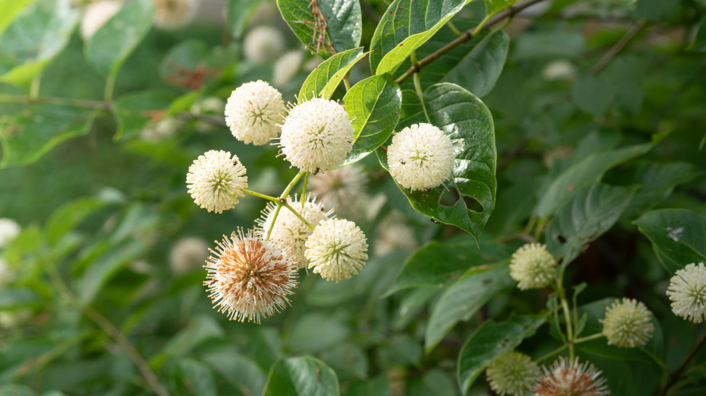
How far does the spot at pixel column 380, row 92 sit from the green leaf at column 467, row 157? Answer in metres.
0.039 meters
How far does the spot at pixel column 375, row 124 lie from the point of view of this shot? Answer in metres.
0.231 meters
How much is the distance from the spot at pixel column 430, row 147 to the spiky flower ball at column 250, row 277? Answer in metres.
0.077 meters
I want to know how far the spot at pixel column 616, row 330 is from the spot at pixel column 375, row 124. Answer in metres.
0.128 meters
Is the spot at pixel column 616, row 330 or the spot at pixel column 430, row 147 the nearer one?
the spot at pixel column 430, row 147
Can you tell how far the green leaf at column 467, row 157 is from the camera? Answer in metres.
0.232 meters
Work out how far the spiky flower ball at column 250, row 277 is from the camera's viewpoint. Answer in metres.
0.228 meters
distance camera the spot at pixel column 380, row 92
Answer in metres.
0.231 meters
